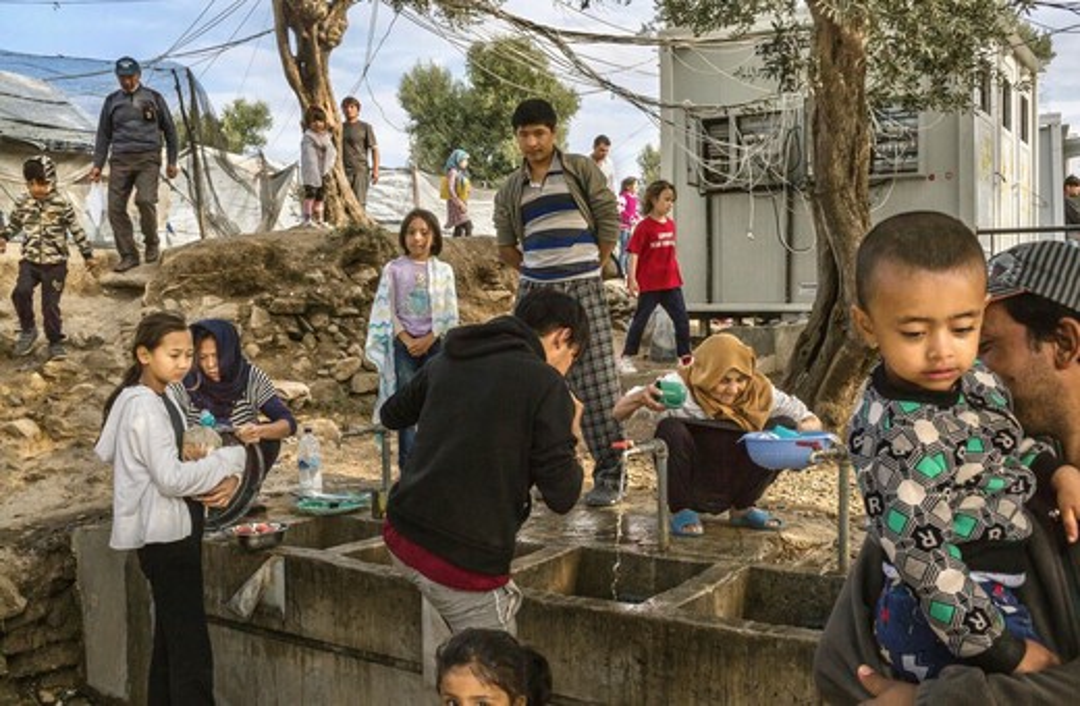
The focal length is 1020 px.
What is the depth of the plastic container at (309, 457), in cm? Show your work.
Edges: (308, 427), (311, 495)
True size ≈ 38.4 cm
Size in pixels = √((311 - 308)² + (495 - 427)²) = 68 px
Depth = focal length · true size / size in pixels = 1020 · 38.4 / 68 = 576.0 cm
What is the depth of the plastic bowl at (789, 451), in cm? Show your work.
Edges: (742, 443), (836, 444)
True size ≈ 35.7 cm
Size in pixels = √((836 - 742)² + (444 - 443)²) = 94 px
Depth = focal length · true size / size in pixels = 1020 · 35.7 / 94 = 387.4 cm
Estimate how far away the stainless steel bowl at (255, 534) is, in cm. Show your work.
Edges: (229, 530), (288, 529)
True size ≈ 26.8 cm
Size in pixels = √((288 - 229)² + (530 - 529)²) = 59 px
Depth = focal length · true size / size in pixels = 1020 · 26.8 / 59 = 463.3 cm
